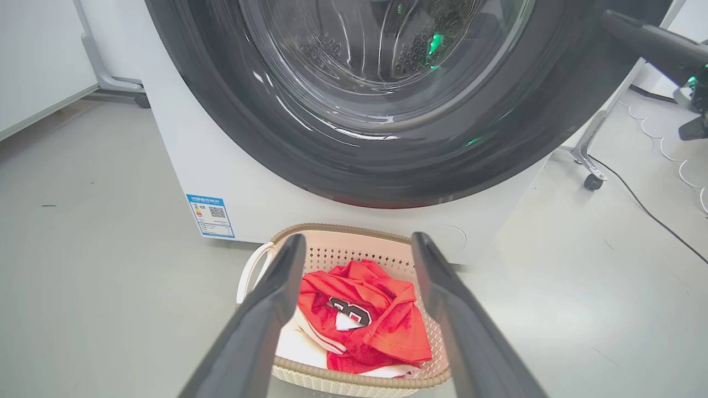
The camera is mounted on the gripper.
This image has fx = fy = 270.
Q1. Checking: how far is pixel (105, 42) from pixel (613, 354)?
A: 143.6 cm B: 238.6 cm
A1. A

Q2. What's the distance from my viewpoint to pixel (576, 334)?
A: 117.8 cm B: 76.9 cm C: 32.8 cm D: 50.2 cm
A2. D

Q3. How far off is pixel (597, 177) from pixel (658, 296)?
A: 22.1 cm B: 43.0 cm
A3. B

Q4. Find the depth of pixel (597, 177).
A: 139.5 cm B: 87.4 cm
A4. B

